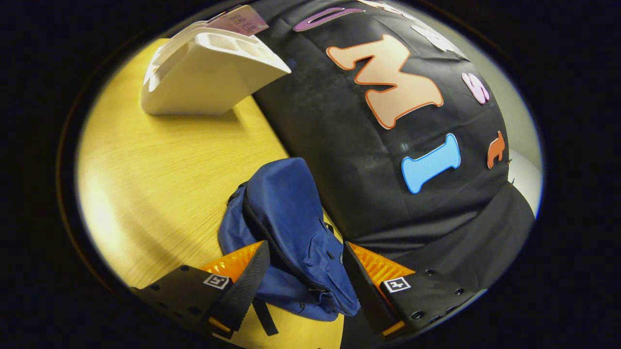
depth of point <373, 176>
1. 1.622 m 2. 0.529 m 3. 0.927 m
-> 2
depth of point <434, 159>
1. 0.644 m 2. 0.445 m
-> 2
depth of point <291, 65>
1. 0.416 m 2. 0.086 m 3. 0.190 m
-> 1
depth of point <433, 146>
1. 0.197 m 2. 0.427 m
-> 2
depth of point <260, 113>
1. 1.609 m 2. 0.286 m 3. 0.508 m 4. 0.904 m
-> 3
